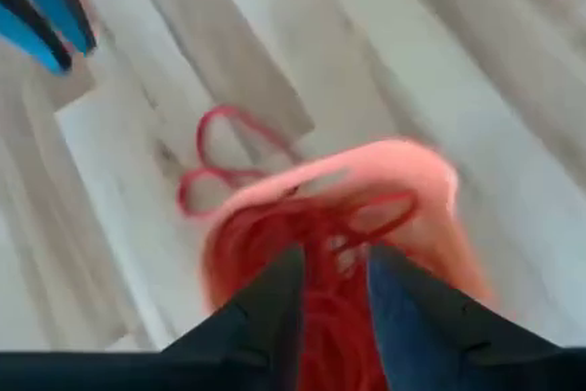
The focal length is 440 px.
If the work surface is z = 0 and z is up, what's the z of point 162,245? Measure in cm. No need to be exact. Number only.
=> 0
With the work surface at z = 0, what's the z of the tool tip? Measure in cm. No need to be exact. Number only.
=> 11
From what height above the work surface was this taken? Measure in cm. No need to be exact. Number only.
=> 22
